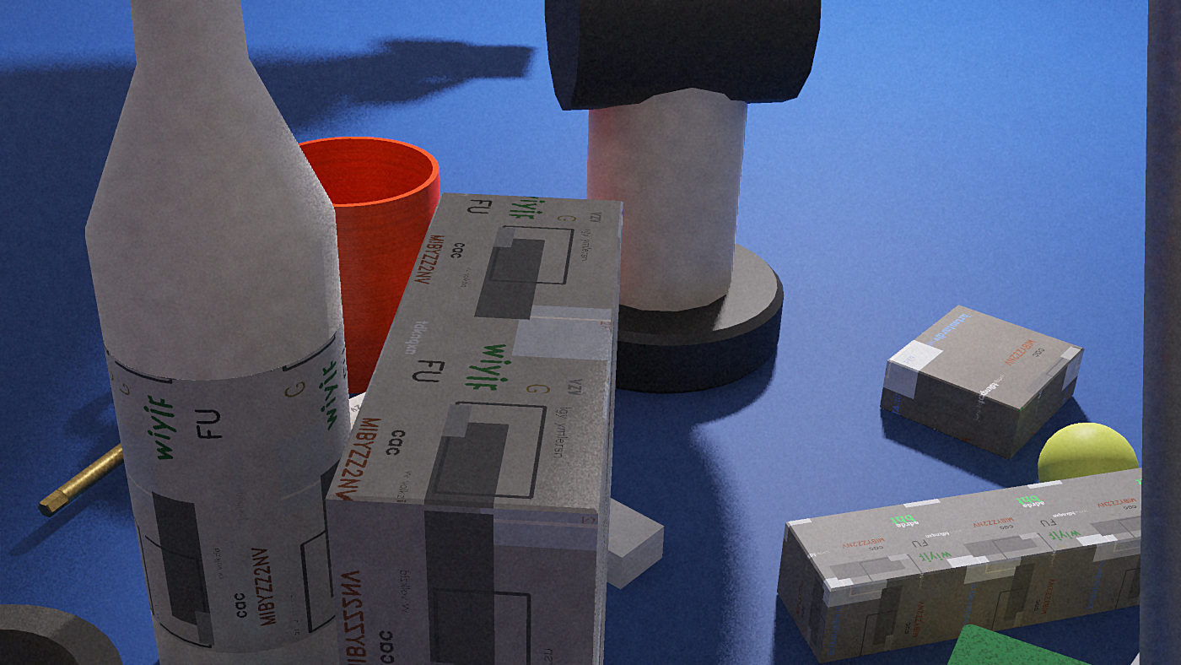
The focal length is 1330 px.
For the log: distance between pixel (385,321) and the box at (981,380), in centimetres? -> 29.5 centimeters
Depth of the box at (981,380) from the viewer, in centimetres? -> 65.1 centimeters
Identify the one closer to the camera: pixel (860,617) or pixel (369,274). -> Pixel (860,617)
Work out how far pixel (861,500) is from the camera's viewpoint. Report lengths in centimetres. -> 61.1 centimeters
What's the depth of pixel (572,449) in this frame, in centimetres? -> 29.3 centimeters
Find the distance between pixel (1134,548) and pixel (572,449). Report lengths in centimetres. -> 33.2 centimeters
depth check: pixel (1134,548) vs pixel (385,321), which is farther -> Pixel (385,321)
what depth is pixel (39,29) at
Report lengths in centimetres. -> 119.3 centimeters
